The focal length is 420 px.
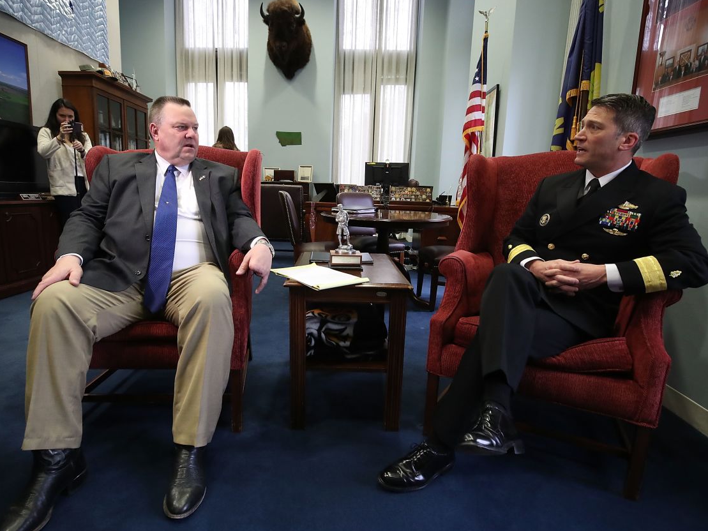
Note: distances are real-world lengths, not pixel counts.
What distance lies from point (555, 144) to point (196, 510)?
2755 mm

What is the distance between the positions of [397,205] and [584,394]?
2.97m

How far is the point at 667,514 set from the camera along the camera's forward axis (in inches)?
47.8

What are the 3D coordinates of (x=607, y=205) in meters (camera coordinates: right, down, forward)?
(0.84, -0.20, 1.42)

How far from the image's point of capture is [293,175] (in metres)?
6.61

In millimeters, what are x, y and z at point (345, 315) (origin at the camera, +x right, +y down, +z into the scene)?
(-34, 203, 1706)

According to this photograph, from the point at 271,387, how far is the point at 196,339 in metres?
0.74

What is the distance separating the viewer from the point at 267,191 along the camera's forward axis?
15.5 feet

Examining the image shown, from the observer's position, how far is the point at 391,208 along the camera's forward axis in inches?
159

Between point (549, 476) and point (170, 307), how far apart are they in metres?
1.37

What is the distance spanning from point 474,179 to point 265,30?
6218mm

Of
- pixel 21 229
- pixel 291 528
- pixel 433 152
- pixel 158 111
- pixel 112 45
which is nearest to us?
pixel 291 528

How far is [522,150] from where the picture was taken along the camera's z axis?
3.61 metres

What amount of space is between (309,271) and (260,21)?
6519 mm

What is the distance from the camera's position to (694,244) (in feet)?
4.10

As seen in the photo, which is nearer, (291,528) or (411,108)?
(291,528)

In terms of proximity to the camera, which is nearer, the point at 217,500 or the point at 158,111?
the point at 217,500

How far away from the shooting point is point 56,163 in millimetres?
3507

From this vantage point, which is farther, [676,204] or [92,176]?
[92,176]

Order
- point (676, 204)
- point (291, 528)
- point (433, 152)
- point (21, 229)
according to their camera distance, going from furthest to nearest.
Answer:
point (433, 152) > point (21, 229) > point (676, 204) > point (291, 528)

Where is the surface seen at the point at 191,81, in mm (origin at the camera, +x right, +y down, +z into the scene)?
(-2738, -3092, 7142)

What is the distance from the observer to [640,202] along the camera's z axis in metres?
1.37

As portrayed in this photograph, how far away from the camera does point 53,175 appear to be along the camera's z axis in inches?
139
